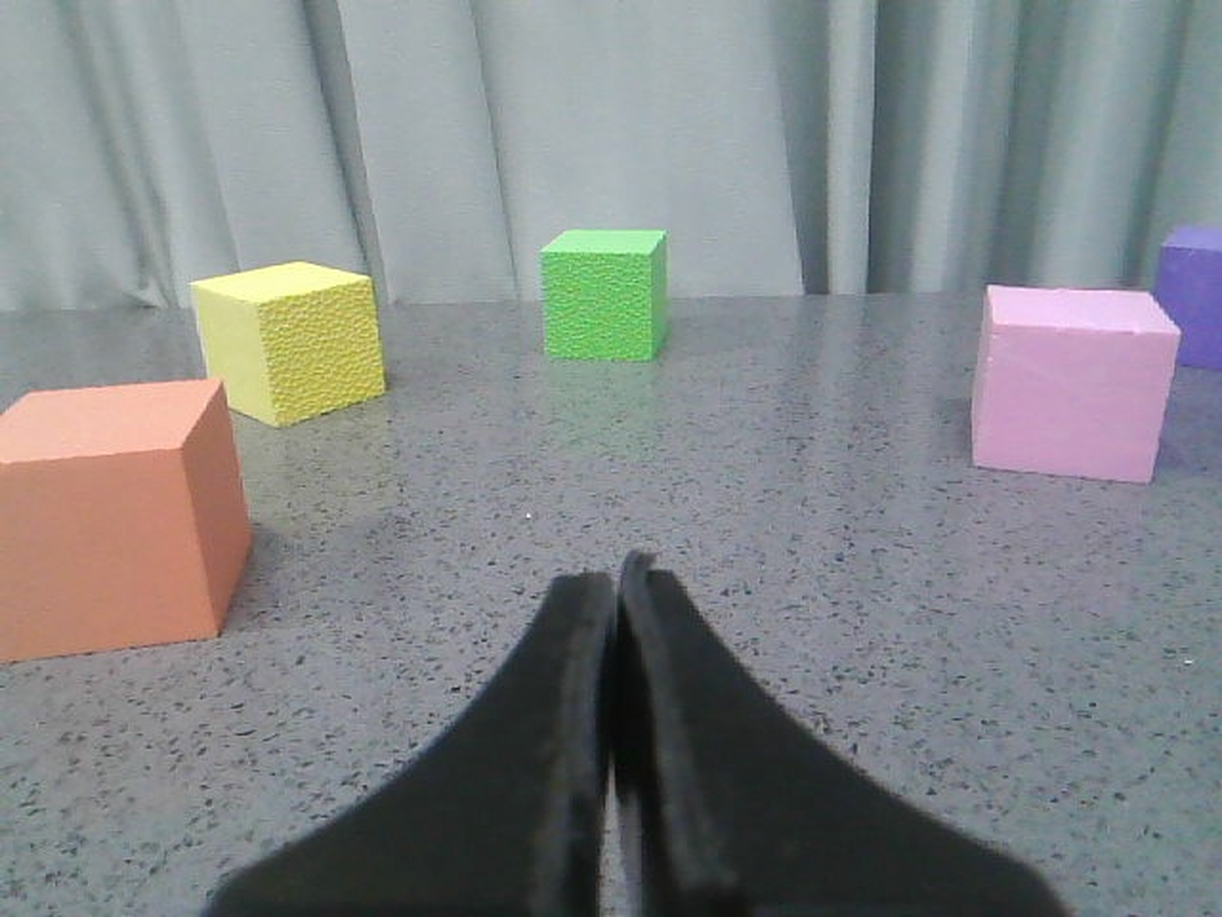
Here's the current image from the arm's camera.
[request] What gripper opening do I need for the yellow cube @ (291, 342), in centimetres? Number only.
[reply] 8.4
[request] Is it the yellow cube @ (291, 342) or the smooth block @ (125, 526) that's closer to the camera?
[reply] smooth block
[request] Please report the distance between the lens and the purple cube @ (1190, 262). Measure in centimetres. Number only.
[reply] 46.4
